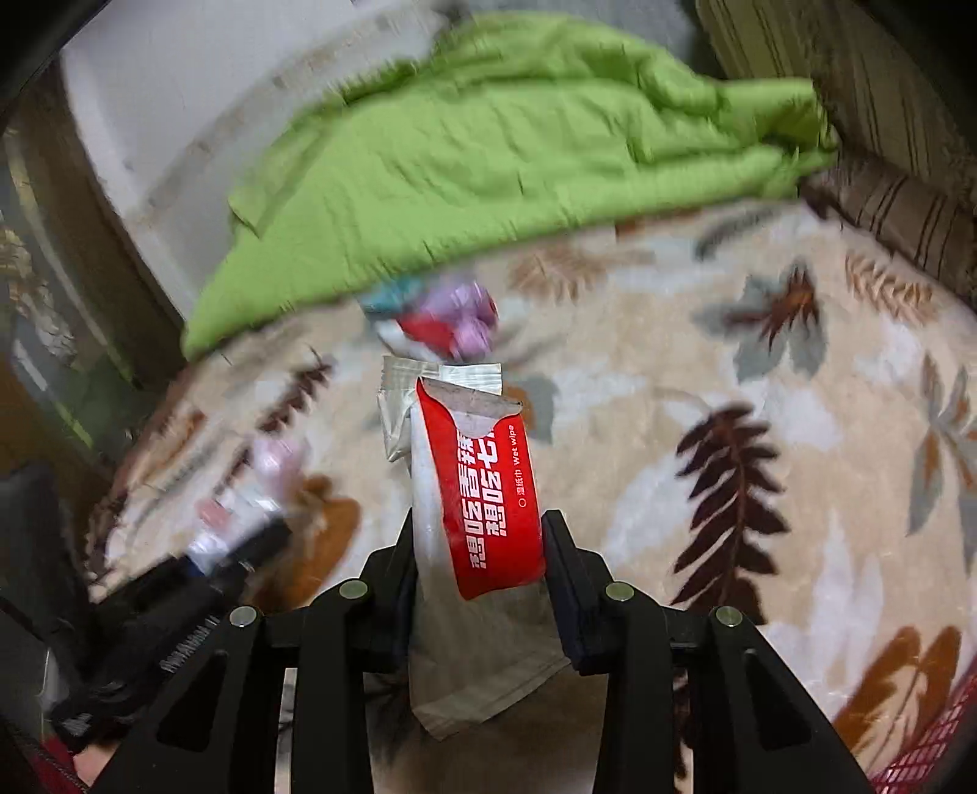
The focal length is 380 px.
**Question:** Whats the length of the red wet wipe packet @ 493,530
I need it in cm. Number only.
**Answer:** 5.9

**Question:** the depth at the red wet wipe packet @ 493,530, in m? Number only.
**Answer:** 0.099

